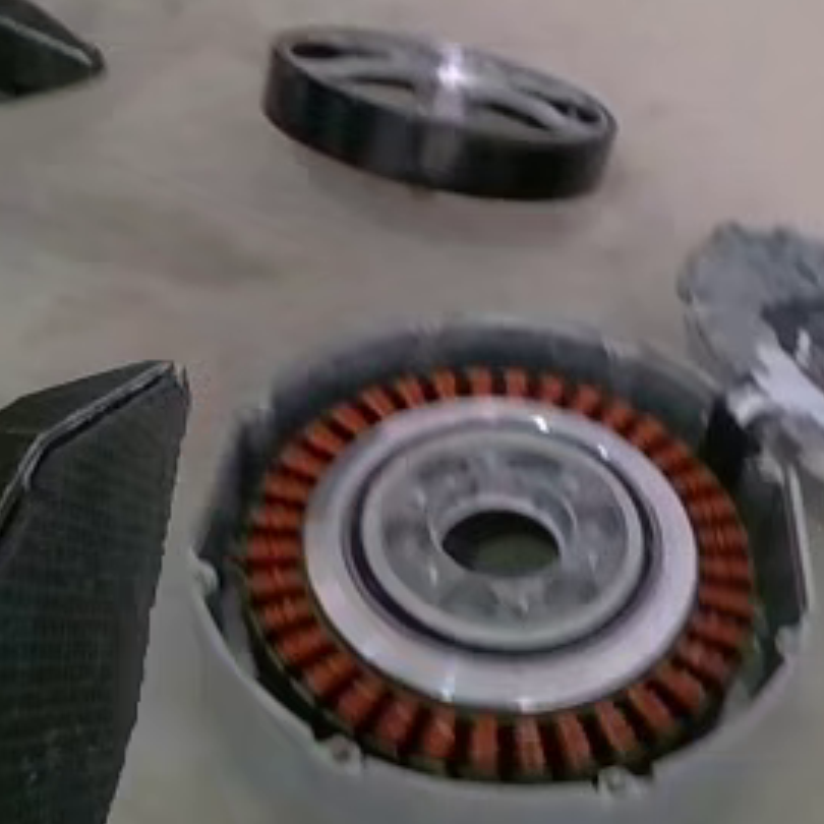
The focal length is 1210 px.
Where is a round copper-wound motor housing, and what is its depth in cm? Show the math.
Location: (520, 724)
Edge pixels: (196, 607), (807, 607)
Size in the image = 807 − 196 = 611 px
Physical size ≈ 7.2 cm
Distance from the camera = focal length × physical size / size in the image = 1210 × 7.2 / 611 = 14.3 cm
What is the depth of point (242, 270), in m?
0.218
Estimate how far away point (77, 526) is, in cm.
7.7
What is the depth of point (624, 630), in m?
0.143
